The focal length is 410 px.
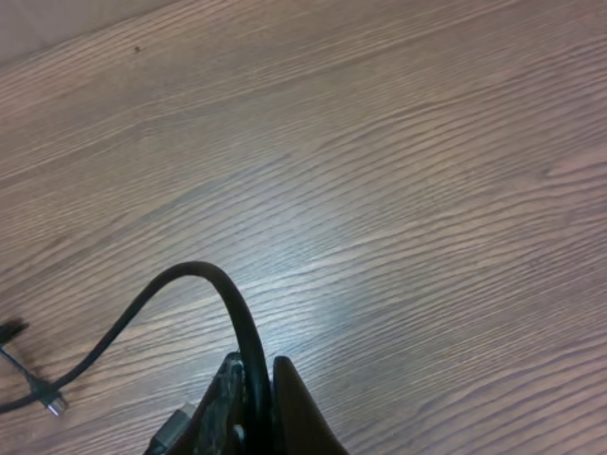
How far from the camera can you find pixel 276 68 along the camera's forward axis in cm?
48.8

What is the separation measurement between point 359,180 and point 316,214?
61 millimetres

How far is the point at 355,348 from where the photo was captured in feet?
1.331

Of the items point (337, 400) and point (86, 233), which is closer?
point (337, 400)

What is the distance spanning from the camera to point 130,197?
1.452 ft

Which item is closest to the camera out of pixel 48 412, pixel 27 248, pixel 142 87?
pixel 48 412

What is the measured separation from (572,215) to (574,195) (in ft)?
0.076

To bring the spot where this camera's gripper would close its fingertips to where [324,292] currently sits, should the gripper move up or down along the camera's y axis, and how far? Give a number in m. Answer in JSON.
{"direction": "down", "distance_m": 0.031}

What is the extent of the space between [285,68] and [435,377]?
1.226 ft

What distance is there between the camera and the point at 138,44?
497 millimetres

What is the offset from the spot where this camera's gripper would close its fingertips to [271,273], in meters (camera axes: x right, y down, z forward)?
(-0.026, 0.013, 0.329)

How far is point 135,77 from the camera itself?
0.485 meters

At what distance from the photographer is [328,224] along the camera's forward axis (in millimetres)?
438

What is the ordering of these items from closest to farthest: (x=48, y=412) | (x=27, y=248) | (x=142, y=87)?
(x=48, y=412)
(x=27, y=248)
(x=142, y=87)

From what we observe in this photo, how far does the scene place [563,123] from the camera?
1.556 feet

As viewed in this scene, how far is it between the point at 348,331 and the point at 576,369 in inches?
8.41

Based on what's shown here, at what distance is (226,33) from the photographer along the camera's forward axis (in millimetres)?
502

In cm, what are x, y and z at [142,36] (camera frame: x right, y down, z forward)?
(-20.5, -24.3, 50.1)

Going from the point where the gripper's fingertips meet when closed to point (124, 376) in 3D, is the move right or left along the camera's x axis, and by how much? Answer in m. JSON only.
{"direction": "left", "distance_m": 0.170}

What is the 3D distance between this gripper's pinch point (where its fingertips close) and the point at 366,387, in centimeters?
33.1

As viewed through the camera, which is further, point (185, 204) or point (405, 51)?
point (405, 51)

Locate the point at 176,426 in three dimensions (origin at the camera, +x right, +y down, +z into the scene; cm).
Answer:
(-11.6, 18.2, 36.5)

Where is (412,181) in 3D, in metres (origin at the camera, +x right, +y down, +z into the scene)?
(0.116, -0.050, 0.453)

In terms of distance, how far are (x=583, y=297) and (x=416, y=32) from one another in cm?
34.3

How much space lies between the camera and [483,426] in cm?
39.0

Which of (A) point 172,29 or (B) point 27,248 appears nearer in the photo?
(B) point 27,248

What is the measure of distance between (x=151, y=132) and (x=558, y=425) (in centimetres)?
50.8
